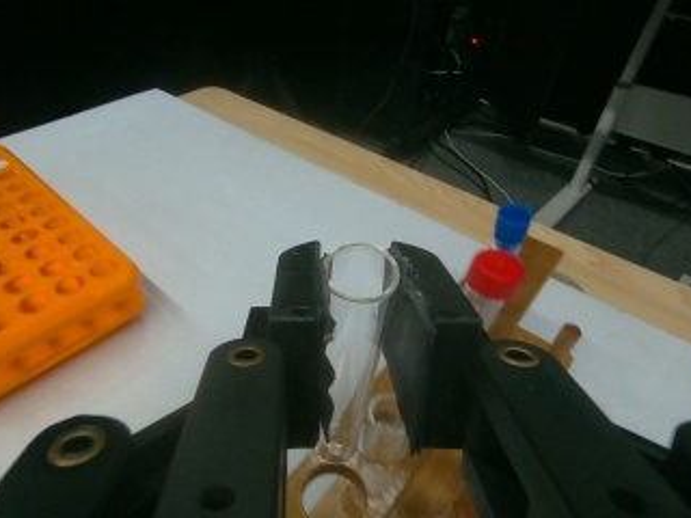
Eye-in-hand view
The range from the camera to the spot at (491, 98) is 199.8 centimeters.
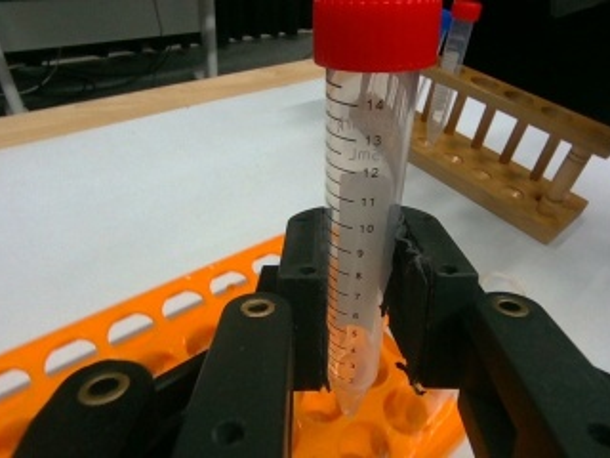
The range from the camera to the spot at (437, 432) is 14.7 centimeters.
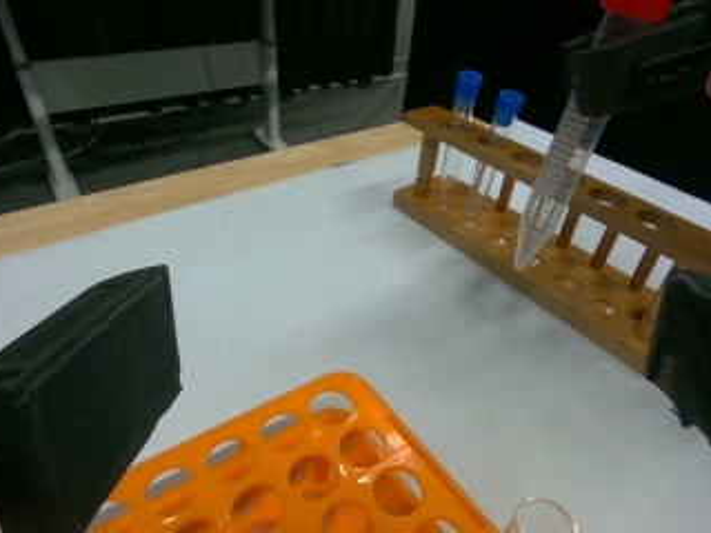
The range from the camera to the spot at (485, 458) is 24.1 centimeters.
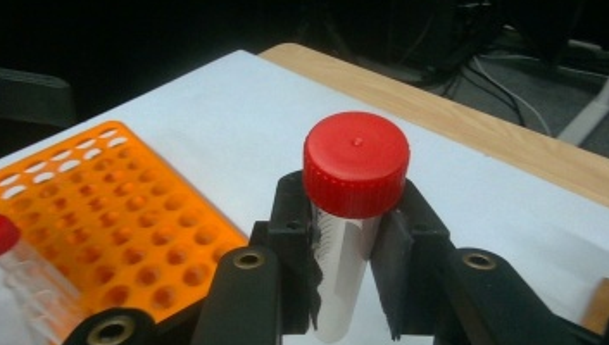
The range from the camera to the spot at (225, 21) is 132.2 centimeters.
